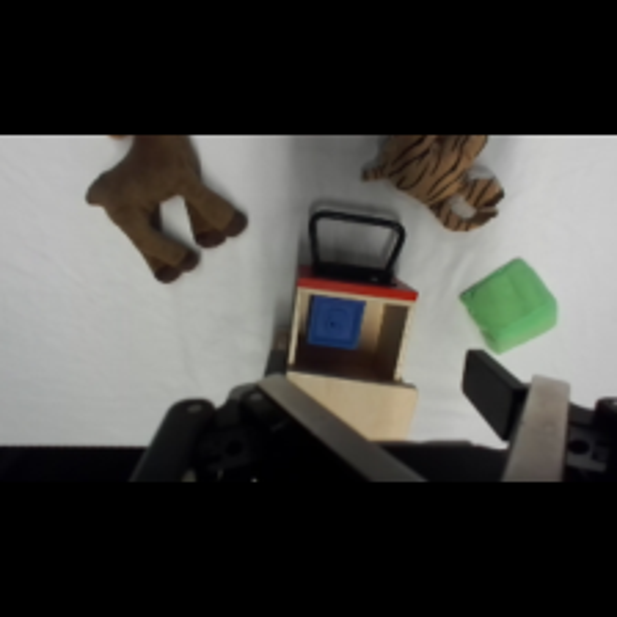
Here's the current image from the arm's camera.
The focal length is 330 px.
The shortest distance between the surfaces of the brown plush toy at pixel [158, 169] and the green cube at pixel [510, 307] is 27.0 cm.
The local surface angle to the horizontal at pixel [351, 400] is 3 deg.
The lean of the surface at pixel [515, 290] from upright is 47 deg.
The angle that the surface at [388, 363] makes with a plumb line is 1 deg.
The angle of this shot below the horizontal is 69 deg.
